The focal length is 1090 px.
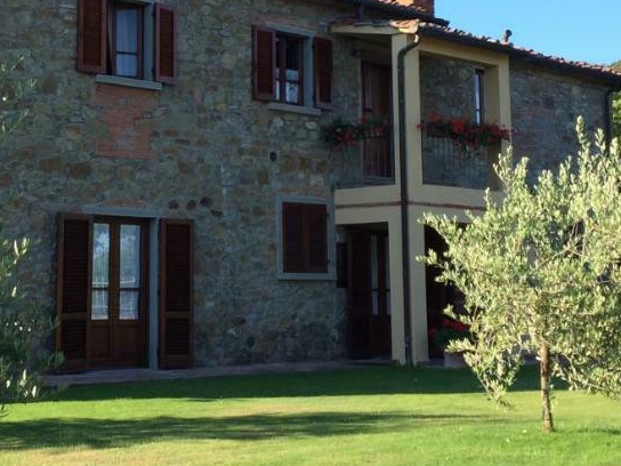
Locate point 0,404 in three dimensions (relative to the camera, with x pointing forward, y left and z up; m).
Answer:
(3.66, 1.05, -0.58)

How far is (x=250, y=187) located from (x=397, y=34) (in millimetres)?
3296

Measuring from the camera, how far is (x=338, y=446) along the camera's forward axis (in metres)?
8.53

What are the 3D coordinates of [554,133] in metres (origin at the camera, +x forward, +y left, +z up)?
(20.51, -4.47, 1.87)

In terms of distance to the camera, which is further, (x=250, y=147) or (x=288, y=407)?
(x=250, y=147)

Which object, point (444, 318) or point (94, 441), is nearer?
point (94, 441)

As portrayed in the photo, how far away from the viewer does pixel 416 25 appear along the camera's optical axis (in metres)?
16.0

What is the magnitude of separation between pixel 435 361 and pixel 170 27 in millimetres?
6279

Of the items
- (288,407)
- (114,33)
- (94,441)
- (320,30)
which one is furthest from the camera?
(320,30)

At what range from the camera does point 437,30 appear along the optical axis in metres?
16.4

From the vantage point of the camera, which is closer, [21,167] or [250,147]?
[21,167]

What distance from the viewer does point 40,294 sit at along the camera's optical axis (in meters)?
12.8

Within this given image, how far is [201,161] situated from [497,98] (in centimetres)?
619

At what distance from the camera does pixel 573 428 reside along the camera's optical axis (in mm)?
10056

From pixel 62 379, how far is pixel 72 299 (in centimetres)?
121

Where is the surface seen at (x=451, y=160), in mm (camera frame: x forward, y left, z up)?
(18068, -2288, 1201)

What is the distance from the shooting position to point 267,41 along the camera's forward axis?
1558 cm

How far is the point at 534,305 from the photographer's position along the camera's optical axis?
31.0 feet

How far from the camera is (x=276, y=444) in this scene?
851cm

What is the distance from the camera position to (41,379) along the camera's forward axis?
3865 mm

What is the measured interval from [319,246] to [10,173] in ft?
17.5

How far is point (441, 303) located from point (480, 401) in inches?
219

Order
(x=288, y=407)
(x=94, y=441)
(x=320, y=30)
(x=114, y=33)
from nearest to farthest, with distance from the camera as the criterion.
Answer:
(x=94, y=441)
(x=288, y=407)
(x=114, y=33)
(x=320, y=30)
